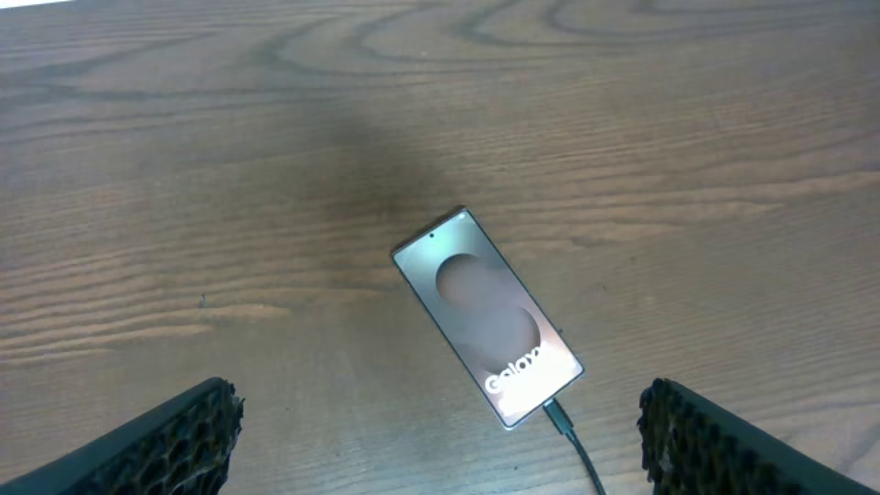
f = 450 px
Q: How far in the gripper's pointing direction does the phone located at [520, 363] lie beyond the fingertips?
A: About 19.8 centimeters along the axis.
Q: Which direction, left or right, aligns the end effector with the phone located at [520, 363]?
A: I'd say right.
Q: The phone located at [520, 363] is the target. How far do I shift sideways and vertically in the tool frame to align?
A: Move the gripper 5.9 centimeters right and 15.9 centimeters down.
